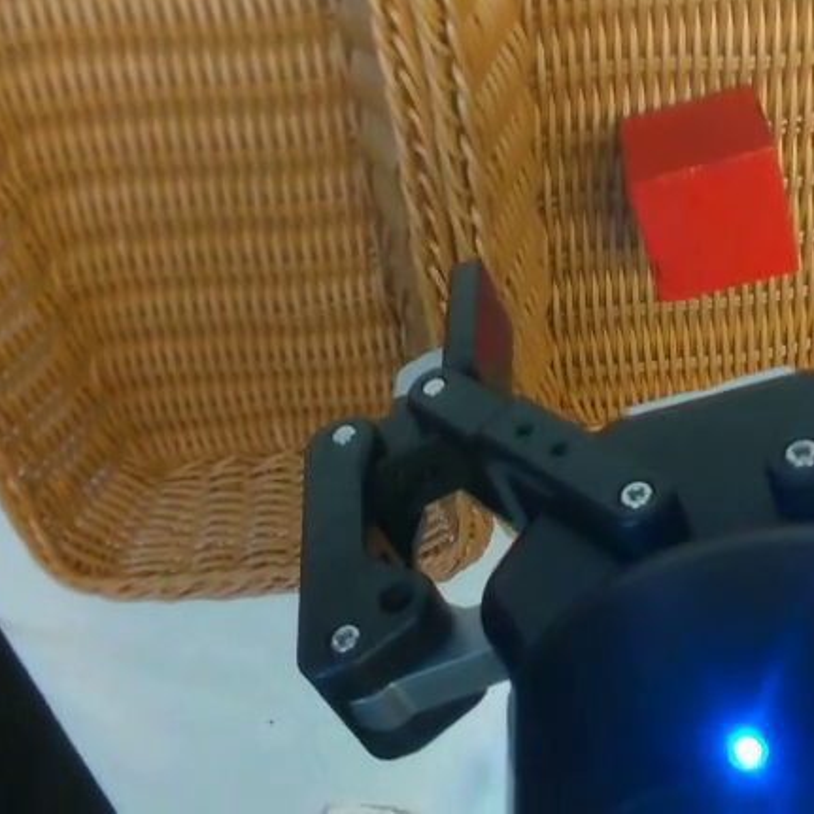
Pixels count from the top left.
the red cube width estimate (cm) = 5.0
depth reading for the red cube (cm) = 38.3
